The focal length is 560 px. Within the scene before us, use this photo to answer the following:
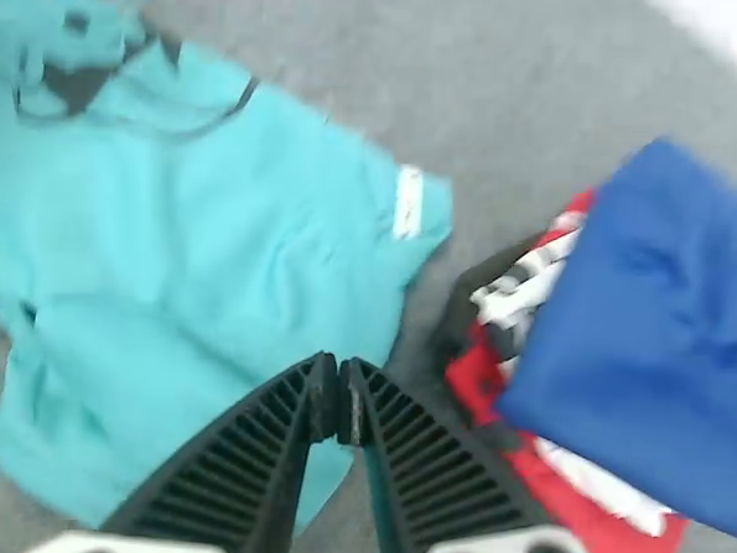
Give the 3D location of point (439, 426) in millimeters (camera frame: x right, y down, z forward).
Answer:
(14, 29, 106)

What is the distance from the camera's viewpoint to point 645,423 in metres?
0.246

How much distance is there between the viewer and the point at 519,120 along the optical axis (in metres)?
0.367

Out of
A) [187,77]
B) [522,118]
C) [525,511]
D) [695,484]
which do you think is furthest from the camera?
[522,118]

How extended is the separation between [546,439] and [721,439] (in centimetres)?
8.4

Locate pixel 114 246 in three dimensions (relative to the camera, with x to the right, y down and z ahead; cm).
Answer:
(-11.1, -1.3, 25.0)

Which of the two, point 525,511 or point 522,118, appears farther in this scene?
point 522,118

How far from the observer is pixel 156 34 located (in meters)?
0.290

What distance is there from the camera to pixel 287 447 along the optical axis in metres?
0.104

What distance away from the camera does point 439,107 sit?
34.5cm

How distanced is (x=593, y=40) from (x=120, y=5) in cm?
32.5

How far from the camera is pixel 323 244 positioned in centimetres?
28.7

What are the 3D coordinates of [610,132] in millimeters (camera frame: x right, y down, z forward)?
(172, -102, 395)

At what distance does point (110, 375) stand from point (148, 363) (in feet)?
0.048

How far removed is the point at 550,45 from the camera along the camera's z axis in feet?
1.312

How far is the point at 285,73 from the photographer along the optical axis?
0.312m

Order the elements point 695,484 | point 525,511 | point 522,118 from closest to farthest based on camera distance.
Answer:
point 525,511 < point 695,484 < point 522,118

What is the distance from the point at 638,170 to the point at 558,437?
0.443ft

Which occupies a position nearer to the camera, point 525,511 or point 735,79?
point 525,511

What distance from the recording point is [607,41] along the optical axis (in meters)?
0.424

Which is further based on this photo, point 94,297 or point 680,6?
point 680,6

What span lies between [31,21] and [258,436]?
0.260 metres

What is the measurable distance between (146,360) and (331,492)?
9.8 centimetres
